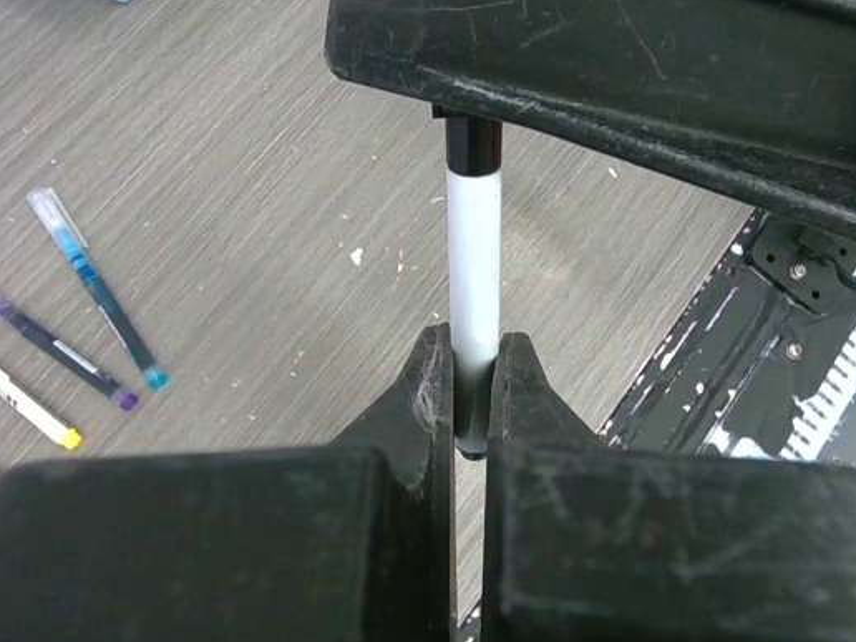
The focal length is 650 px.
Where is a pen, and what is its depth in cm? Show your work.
Location: (47, 203)
Endpoints: (37, 190), (160, 387)
Apparent span = √((160 − 37)² + (387 − 190)²) = 232 px
Real span ≈ 14.3 cm
Depth = focal length × real span / apparent span = 650 × 14.3 / 232 = 40.1 cm
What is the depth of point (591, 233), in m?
0.44
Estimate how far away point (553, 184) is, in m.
0.45
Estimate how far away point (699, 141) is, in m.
0.09
